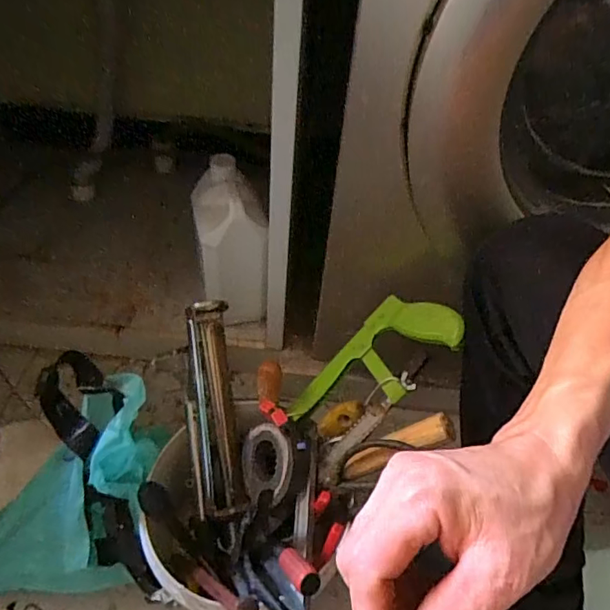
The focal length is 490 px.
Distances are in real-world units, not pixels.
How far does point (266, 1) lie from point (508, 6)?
0.661ft

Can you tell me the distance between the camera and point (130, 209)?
735mm

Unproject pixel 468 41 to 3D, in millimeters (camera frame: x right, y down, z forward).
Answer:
(138, -223, 416)

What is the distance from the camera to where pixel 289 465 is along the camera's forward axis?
1.712ft

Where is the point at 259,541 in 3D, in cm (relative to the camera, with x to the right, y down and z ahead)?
(-5.0, 26.2, 54.4)

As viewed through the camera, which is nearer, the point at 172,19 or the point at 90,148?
the point at 172,19

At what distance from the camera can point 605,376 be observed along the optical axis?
271mm

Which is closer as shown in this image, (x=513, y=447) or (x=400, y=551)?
(x=400, y=551)

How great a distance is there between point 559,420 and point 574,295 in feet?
0.34

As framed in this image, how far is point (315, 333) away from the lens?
0.77 meters

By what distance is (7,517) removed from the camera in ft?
1.81

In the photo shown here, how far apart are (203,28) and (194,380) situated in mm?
375

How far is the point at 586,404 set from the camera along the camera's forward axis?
0.26 meters

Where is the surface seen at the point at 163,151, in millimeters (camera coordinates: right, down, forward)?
(-197, -213, 681)

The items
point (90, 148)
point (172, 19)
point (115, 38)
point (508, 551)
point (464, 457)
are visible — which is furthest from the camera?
point (90, 148)

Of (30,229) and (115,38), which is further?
(30,229)

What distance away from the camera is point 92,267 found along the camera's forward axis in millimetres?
759

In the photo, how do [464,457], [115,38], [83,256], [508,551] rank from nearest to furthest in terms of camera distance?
[508,551] → [464,457] → [115,38] → [83,256]

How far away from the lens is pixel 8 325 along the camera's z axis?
73.4 cm

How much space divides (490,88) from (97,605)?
0.72 meters

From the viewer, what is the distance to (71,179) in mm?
710

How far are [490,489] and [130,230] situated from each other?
0.66 meters

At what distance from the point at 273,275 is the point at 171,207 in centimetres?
18.6
